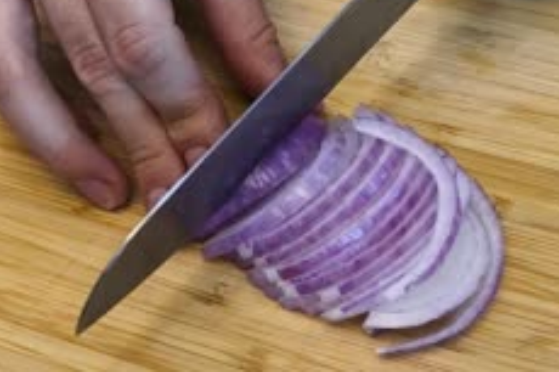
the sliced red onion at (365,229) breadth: 7 centimeters
